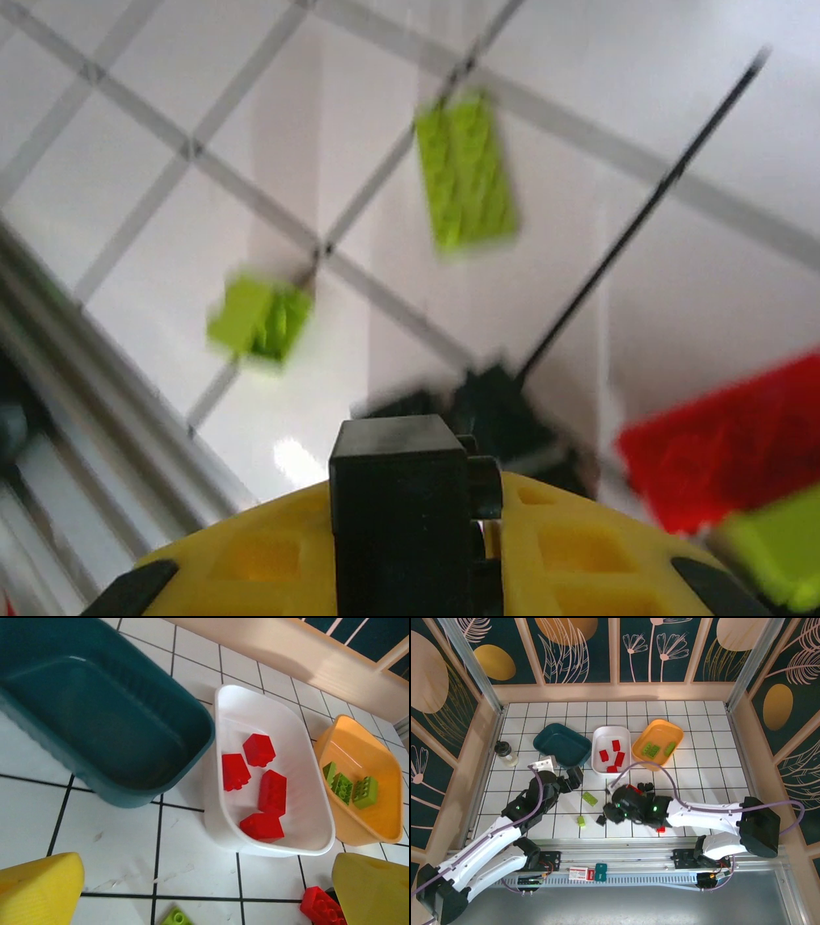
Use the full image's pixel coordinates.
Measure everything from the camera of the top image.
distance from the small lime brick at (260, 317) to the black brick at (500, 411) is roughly 9.5 centimeters
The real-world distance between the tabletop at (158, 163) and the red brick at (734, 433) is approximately 28.0 centimeters.
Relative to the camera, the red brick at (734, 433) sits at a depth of 15.0 centimeters.
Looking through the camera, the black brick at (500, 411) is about 15.9 centimeters away.
